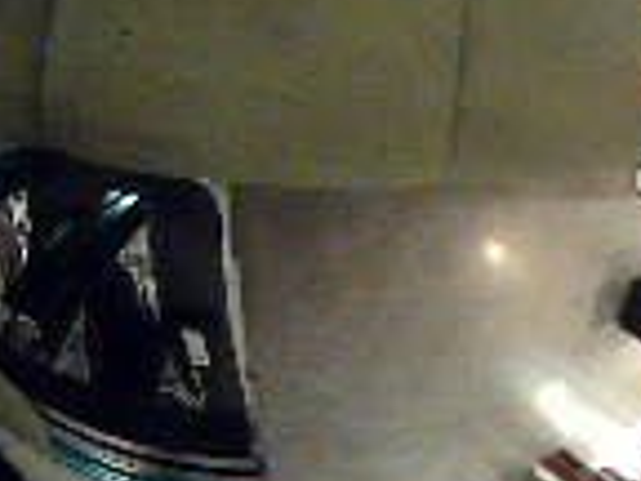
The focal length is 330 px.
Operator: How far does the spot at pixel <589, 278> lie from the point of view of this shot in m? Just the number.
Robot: 1.294
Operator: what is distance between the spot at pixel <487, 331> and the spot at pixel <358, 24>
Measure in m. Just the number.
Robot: 1.251
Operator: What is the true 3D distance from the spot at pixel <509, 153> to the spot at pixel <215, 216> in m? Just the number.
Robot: 0.476
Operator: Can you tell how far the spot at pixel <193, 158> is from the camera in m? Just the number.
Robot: 0.416
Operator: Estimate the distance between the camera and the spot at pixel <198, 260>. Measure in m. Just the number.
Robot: 0.596
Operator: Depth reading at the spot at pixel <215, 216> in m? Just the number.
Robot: 0.567
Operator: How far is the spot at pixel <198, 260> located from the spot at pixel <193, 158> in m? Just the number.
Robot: 0.226
